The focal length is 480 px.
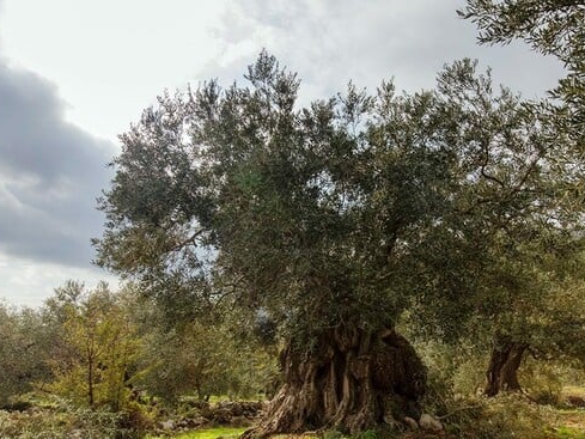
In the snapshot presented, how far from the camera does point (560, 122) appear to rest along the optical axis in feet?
23.2

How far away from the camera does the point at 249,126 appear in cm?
1422

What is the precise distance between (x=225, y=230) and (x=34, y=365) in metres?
35.7

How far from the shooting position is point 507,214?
45.3 feet

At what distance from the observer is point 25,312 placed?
164 ft

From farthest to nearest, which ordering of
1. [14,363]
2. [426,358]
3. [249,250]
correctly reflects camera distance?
[14,363] → [426,358] → [249,250]

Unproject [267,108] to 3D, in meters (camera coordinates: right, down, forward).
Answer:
(-0.74, -3.30, 14.35)

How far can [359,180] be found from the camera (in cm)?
1289

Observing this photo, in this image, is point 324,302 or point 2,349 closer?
point 324,302

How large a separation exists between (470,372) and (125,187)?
2329 cm

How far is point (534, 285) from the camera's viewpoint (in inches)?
584

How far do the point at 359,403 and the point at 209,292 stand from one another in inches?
232

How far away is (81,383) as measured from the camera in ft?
46.3

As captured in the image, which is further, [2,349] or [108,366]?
[2,349]

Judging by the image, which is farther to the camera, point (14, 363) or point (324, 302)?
point (14, 363)

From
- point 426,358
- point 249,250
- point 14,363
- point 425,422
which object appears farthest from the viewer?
point 14,363

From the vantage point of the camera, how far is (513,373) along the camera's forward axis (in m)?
26.7

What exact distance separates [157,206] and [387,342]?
8.93 meters

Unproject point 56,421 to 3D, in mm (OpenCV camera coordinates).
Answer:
(-5610, 4815, 11683)

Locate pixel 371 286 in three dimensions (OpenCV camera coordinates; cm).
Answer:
(196, 166, 1198)

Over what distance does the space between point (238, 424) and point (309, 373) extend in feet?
43.5

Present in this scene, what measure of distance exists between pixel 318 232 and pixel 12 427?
8311mm

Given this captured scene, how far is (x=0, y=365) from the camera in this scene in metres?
41.2
